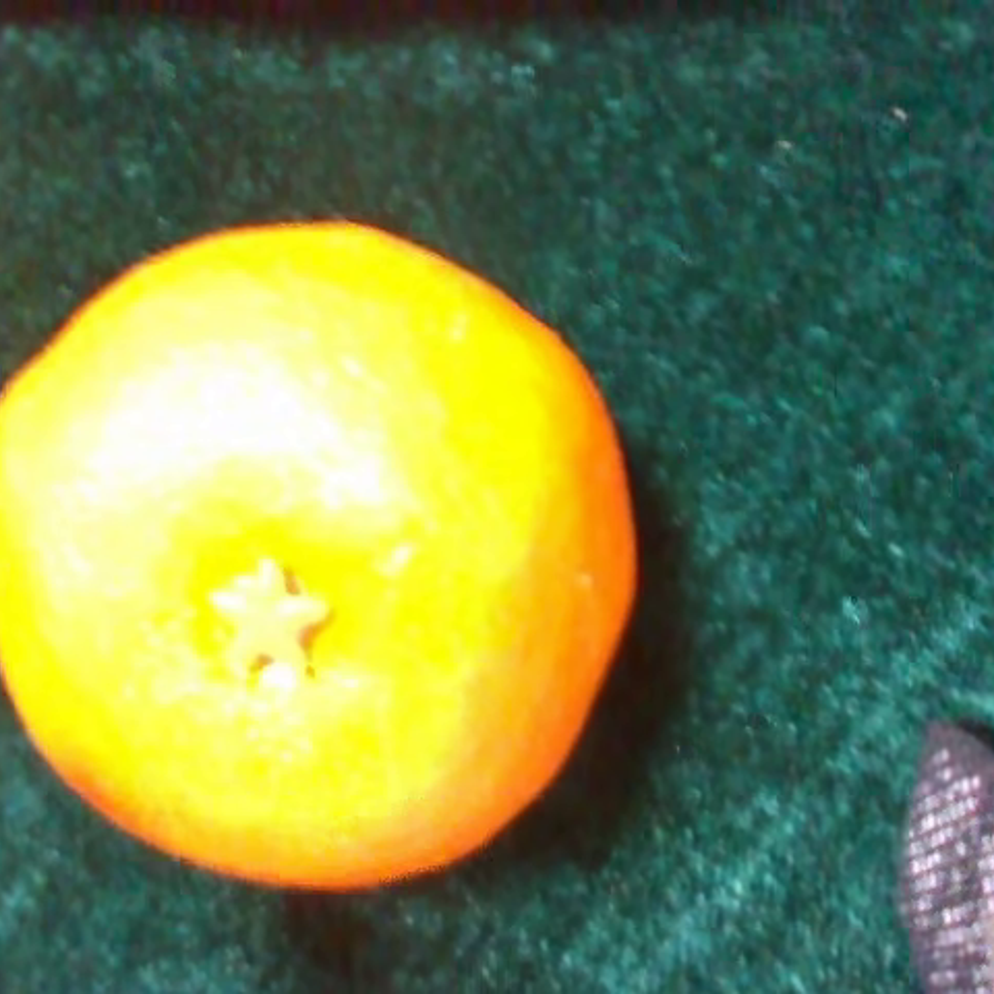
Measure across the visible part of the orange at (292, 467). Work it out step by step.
Real span ~ 7.2 cm
Endpoints: (252, 228), (362, 885)
Apparent span = sqrt((362 - 252)**2 + (885 - 228)**2) = 666 px
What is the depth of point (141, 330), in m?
0.126
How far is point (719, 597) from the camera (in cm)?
17.0
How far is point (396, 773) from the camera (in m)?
0.126
